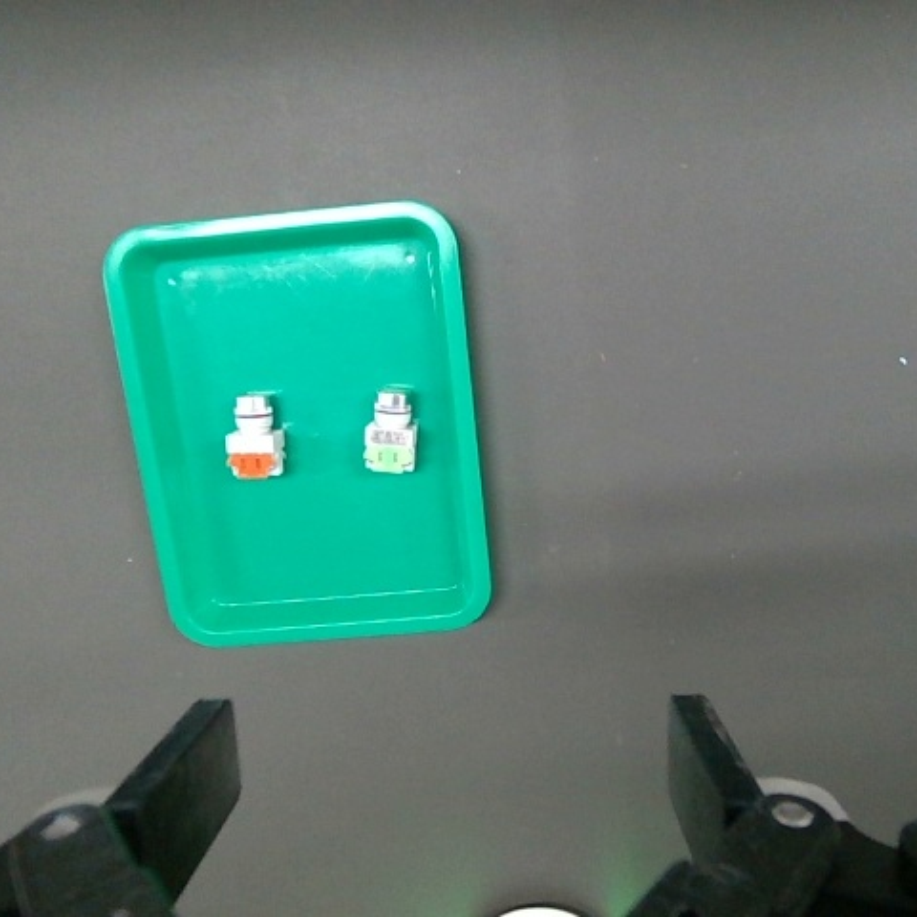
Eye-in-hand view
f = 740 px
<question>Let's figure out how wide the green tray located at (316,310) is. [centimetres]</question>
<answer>26.3</answer>
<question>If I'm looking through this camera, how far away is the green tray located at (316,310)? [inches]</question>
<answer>22.6</answer>
